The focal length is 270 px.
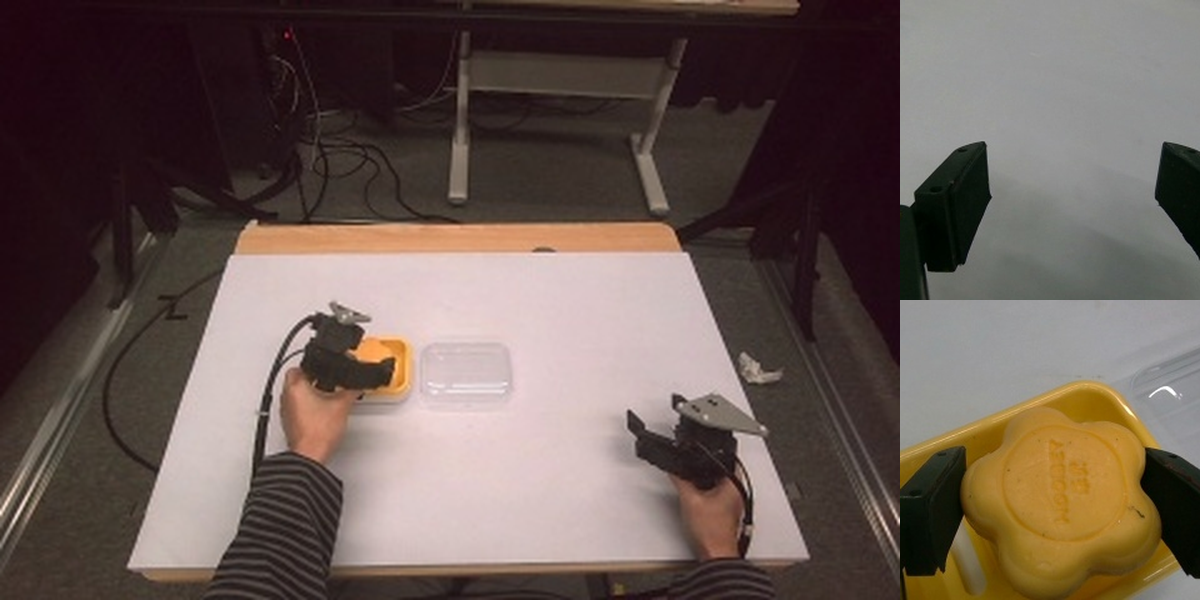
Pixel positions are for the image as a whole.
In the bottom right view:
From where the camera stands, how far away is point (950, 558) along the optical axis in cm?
12.5

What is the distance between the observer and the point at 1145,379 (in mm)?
186

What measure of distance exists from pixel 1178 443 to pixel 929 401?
15.5cm

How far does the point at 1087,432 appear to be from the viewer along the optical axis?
8.3cm

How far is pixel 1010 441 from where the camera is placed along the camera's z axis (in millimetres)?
80

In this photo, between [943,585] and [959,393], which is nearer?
[943,585]

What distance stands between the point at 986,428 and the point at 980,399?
0.179ft

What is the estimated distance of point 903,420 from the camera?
0.523ft

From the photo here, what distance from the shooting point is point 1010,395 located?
0.567 feet

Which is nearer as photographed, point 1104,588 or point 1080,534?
point 1080,534

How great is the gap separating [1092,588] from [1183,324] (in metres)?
0.199

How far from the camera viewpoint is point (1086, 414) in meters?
0.147

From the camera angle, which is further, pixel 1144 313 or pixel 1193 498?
pixel 1144 313

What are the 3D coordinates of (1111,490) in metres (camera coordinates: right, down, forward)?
(0.017, 0.011, 0.075)

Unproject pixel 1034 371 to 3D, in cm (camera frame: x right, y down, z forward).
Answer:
(-1.1, -5.2, 18.2)

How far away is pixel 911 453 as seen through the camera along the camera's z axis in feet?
0.373
